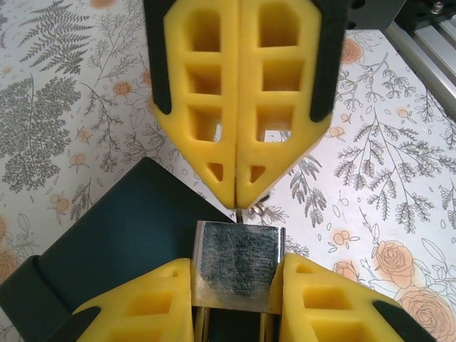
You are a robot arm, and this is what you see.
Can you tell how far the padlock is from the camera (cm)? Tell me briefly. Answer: About 8.4 cm.
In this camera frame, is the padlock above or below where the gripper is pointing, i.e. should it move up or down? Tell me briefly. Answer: Shift up, then it points at the padlock.
